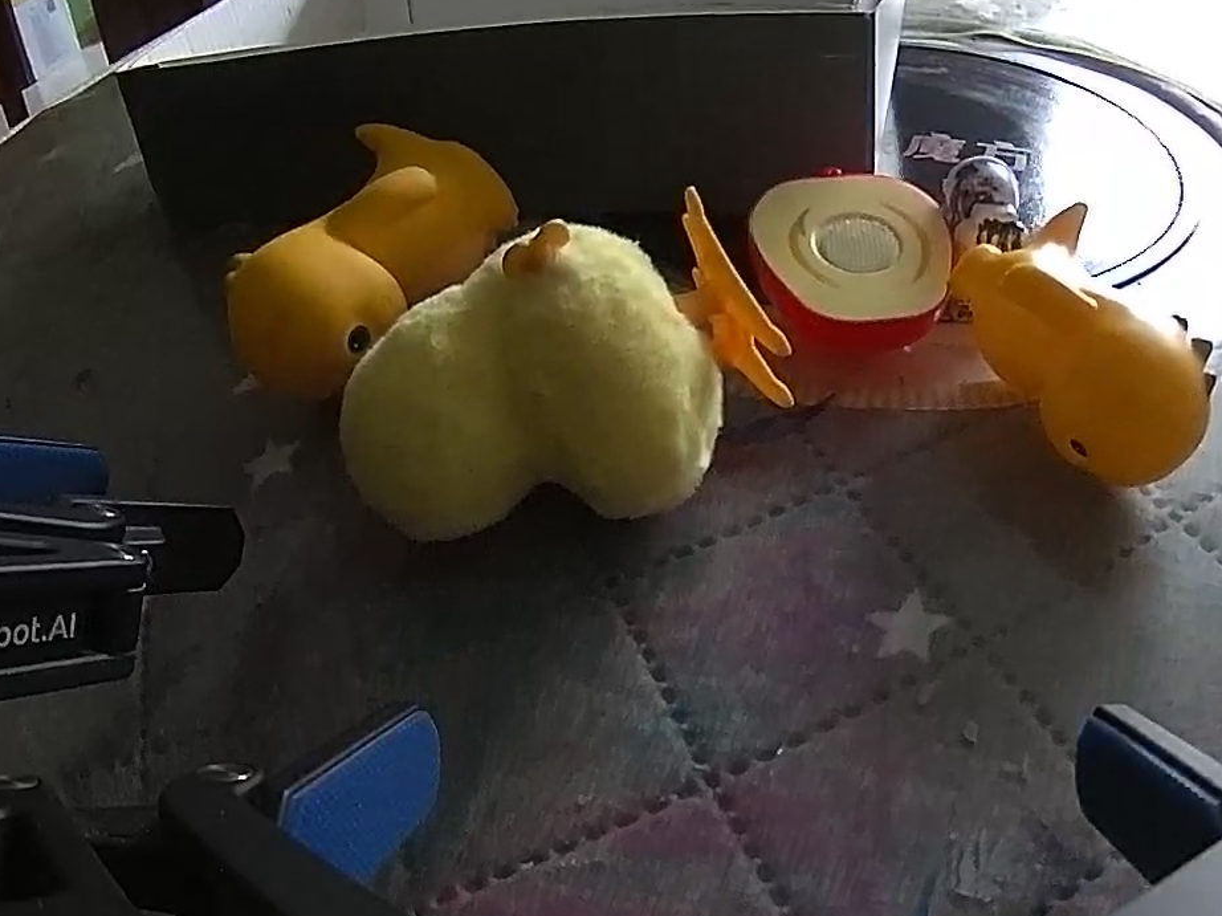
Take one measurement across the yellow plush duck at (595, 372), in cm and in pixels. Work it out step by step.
Actual span ≈ 8.9 cm
Endpoints: (375, 508), (742, 282)
Span in pixels = √((742 - 375)² + (508 - 282)²) = 431 px
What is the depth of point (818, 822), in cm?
15.9
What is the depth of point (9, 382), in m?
0.277
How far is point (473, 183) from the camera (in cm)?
26.3
